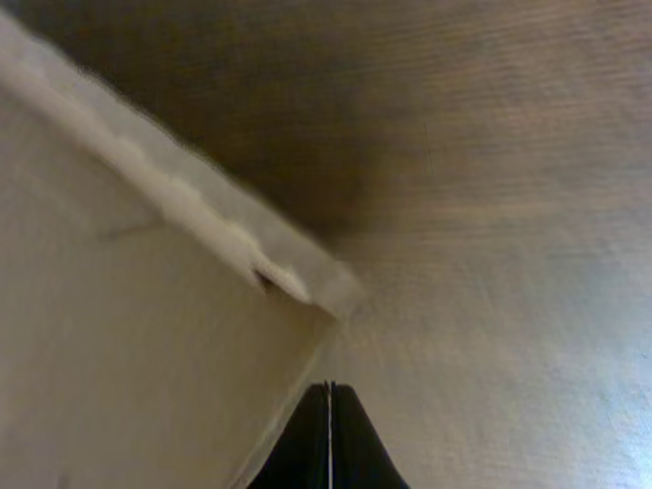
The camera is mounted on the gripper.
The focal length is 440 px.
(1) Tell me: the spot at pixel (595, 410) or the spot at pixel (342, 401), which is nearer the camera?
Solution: spot at pixel (342, 401)
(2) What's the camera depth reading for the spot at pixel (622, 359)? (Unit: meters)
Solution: 0.107
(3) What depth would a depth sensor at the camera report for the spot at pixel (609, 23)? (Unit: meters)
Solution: 0.093
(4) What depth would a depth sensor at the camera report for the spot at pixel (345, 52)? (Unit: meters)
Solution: 0.115
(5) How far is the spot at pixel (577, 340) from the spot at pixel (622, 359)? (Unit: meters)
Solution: 0.011
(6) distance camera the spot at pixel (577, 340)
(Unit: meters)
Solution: 0.109
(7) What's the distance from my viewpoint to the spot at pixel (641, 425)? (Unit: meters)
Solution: 0.108
